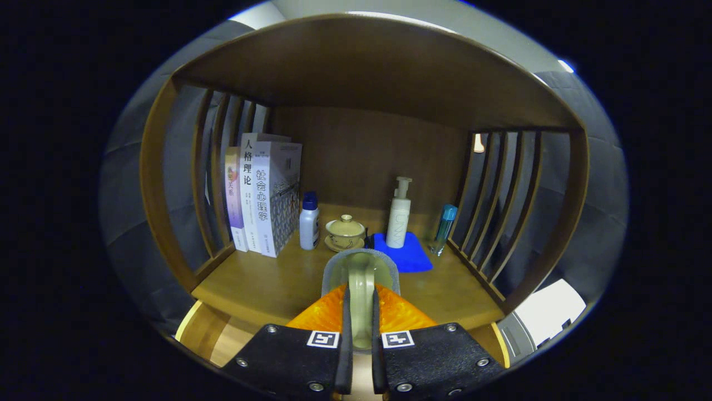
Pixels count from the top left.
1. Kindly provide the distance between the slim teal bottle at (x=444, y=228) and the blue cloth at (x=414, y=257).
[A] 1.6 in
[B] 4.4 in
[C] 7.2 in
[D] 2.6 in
B
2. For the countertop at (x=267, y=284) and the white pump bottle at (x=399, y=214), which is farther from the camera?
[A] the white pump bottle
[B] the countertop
A
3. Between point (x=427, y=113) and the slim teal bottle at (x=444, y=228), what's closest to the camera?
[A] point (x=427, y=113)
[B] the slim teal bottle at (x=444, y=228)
A
